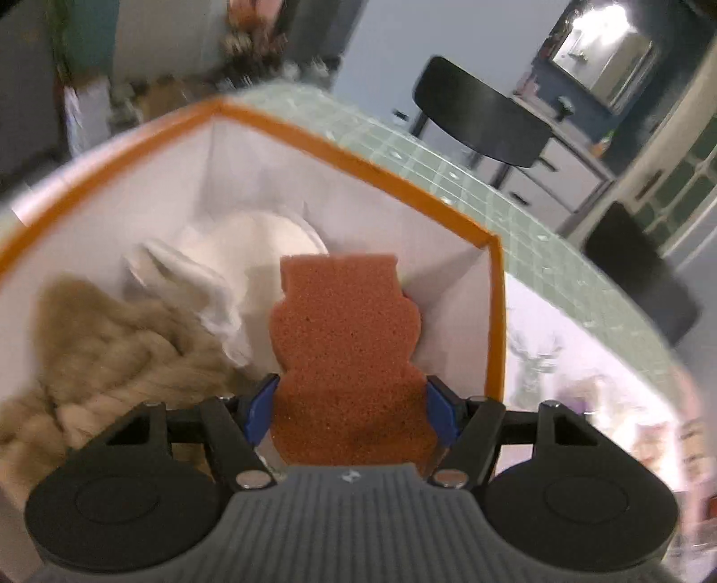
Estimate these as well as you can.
[request] What's the distance from my viewpoint to the orange-rimmed white box near (x=359, y=168), in inches? Roughly is fine.
[reply] 8 inches
[request] Measure how far the tan fluffy cloth near (x=103, y=345) and the orange-rimmed white box near (x=359, y=168) are from each other. Report lengths in inches. Roughly is fine.
[reply] 7 inches
[request] If you stretched a string from the reddish-brown sponge near (x=345, y=341) straight to the spot at pixel (x=427, y=225), how long would it be, in inches? Roughly is fine.
[reply] 5 inches
[request] camera to the spot at pixel (x=621, y=289) distance pls
Report lengths in inches. Roughly is fine.
[reply] 23 inches
[request] Range to the white cloth near (x=233, y=260), in inches? Roughly is fine.
[reply] 9 inches
[request] Let me know the depth of the tan fluffy cloth near (x=103, y=345). Report lengths in inches. Roughly is fine.
[reply] 4 inches
[request] Determine whether the reddish-brown sponge near (x=345, y=341) is positioned farther from the camera than the spot at pixel (x=328, y=126). Yes or no?
[reply] no
